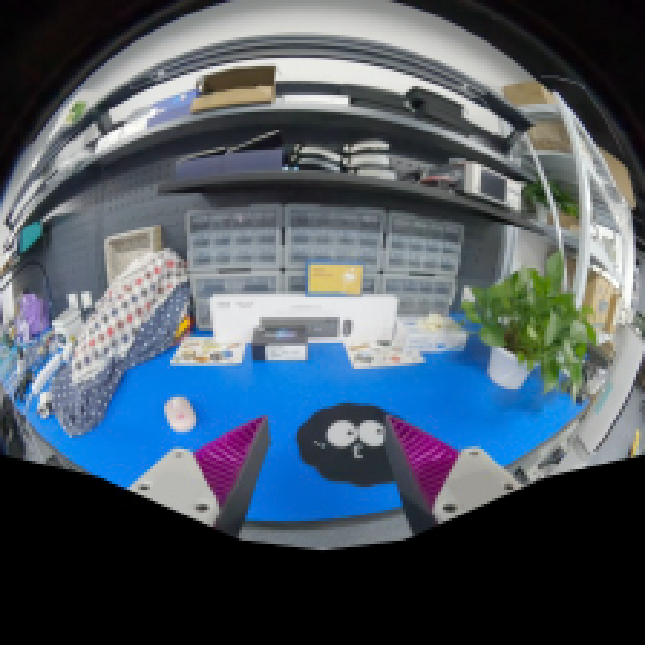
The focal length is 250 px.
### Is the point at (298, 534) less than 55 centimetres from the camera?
no

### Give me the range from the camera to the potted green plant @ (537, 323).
~40.8 centimetres

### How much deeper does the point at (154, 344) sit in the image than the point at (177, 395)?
~11.1 centimetres

